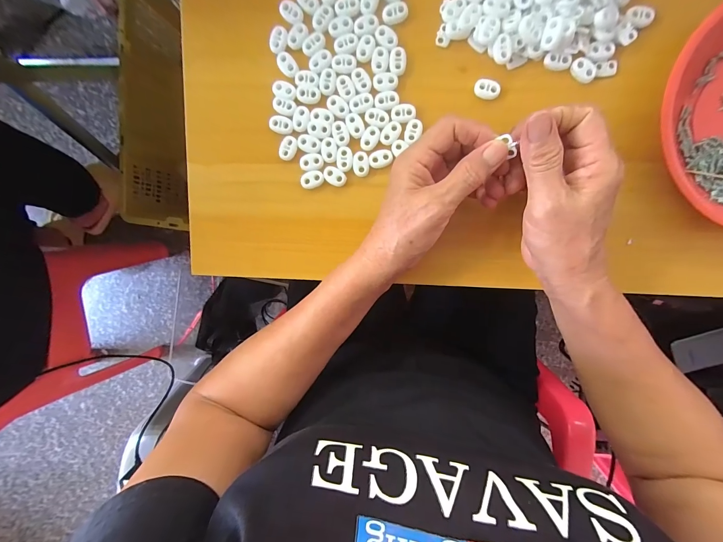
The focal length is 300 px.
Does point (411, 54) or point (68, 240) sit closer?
point (411, 54)

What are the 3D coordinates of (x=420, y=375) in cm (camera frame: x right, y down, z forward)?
(6.1, 10.9, 31.8)

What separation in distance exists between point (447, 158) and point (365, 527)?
0.821 feet

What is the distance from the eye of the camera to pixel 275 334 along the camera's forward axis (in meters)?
0.28

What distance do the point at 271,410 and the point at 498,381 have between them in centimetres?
26.2

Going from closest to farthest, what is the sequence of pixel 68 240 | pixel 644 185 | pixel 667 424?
pixel 667 424, pixel 644 185, pixel 68 240

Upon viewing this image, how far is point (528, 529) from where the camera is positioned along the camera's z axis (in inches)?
6.06

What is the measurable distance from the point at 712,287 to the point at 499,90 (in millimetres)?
283

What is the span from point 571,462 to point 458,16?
19.04 inches

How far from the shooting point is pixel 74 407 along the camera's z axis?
93.4cm

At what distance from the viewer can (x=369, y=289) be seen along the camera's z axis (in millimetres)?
261

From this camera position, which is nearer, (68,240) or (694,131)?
(694,131)

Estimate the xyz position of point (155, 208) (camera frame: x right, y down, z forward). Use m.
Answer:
(-0.466, -0.140, 0.688)

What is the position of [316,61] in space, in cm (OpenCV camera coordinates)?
(-4.1, -19.0, 27.7)

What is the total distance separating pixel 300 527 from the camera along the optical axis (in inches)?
5.59

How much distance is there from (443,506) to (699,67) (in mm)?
398

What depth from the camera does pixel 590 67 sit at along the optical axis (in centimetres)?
26.4

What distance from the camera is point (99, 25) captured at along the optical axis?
777mm

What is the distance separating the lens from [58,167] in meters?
0.58

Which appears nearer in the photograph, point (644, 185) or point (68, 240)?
point (644, 185)

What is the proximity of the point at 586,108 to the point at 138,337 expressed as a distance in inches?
42.94

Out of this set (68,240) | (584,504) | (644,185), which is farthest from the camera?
(68,240)

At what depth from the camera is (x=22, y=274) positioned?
1.603 feet
